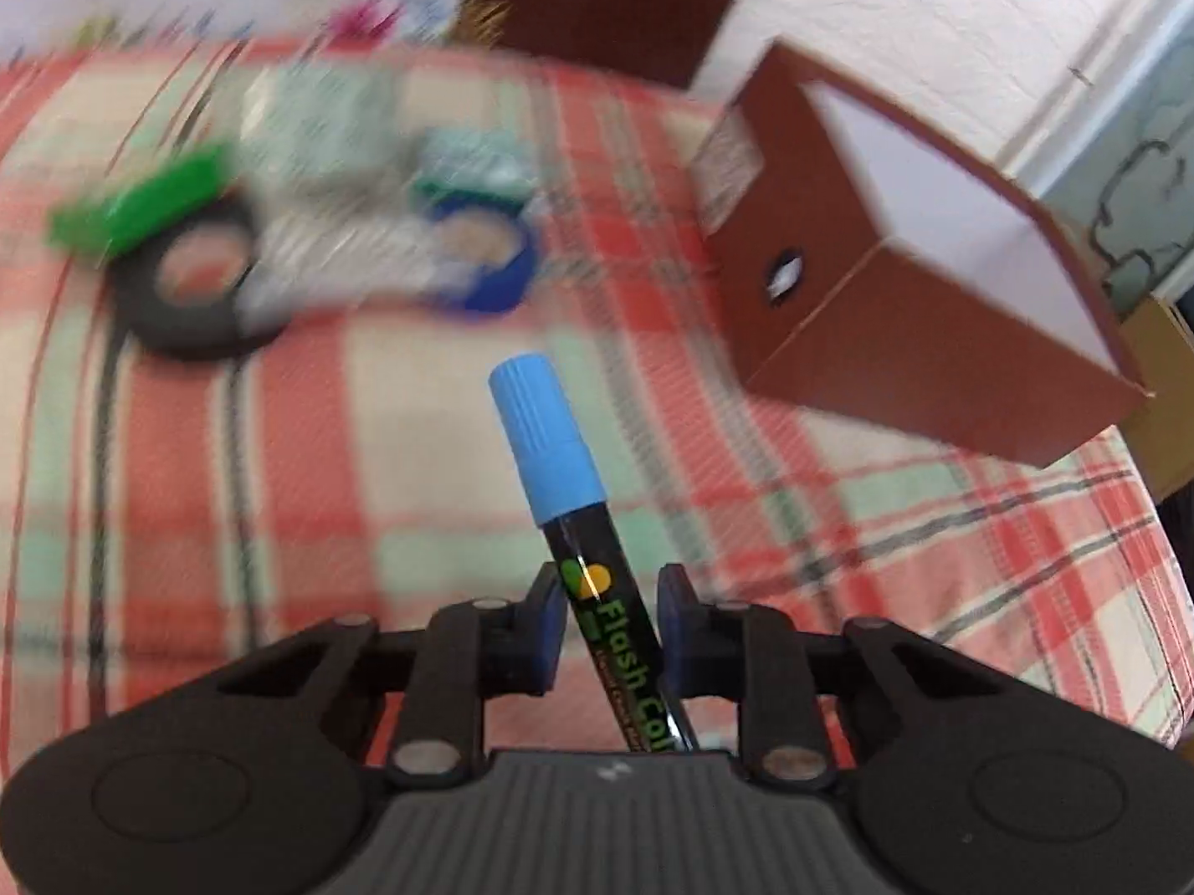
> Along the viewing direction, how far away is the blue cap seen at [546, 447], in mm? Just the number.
126
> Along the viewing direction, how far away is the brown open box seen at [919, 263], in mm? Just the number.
195
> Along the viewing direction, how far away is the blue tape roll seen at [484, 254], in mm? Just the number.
232
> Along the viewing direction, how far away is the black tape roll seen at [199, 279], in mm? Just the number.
175
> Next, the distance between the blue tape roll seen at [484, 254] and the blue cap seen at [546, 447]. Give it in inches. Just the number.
5.2
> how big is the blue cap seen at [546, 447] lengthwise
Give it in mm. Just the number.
35
